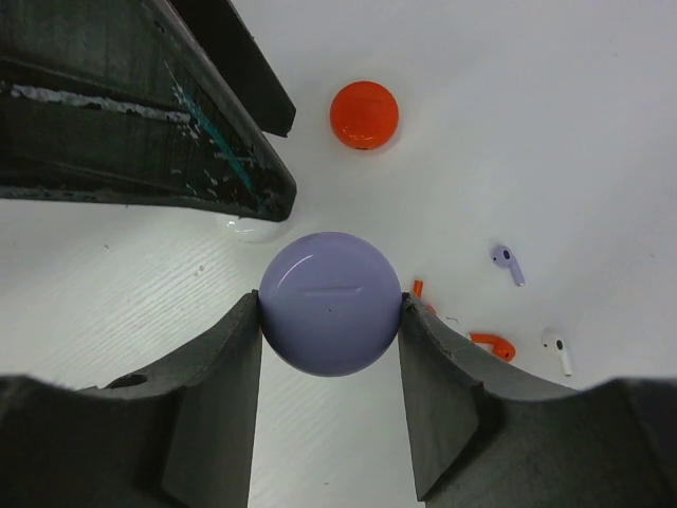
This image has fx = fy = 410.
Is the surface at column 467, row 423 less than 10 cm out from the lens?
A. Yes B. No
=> A
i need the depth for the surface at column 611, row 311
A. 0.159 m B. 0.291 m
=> B
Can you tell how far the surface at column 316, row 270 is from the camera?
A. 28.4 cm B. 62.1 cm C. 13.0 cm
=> C
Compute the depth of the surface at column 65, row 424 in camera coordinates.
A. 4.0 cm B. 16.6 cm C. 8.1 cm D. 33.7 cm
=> A
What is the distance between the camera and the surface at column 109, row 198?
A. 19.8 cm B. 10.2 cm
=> B
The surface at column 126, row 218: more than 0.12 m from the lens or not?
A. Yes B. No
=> A
